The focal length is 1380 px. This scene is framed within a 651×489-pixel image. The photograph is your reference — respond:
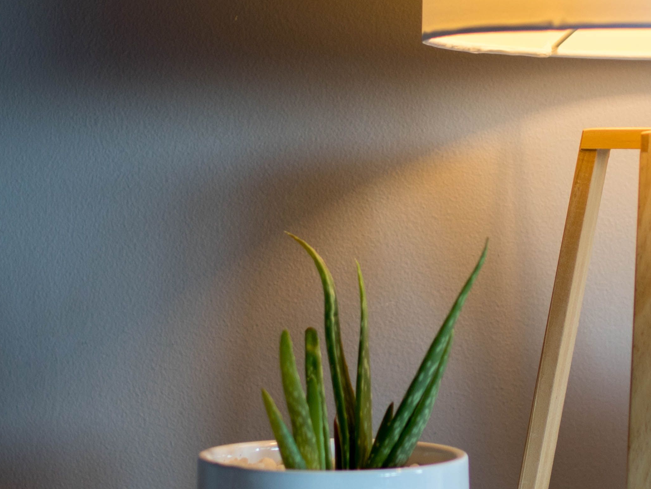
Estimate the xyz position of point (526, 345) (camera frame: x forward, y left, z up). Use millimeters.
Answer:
(1029, -150, -75)

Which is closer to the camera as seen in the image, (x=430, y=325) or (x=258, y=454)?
(x=258, y=454)

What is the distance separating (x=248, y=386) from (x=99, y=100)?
0.24 metres

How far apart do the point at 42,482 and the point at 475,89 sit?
43 centimetres

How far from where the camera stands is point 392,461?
2.72ft

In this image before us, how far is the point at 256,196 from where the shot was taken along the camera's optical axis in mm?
1035

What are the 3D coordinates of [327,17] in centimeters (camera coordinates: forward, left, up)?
(102, 0, 17)

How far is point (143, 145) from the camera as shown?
1037 mm

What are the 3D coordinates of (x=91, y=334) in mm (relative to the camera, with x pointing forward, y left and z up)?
(1046, 172, -65)

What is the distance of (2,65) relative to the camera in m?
1.04

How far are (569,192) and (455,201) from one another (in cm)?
9

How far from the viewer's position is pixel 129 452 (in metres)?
1.05

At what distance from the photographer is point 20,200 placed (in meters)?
1.04

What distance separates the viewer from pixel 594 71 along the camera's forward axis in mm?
1018

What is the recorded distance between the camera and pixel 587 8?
718 mm

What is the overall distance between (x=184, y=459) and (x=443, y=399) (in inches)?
7.7

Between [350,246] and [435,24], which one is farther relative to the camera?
[350,246]

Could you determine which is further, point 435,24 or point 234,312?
point 234,312

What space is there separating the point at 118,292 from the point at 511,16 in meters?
0.42

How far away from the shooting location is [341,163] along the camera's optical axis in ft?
3.37

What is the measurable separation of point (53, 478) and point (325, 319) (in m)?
0.33
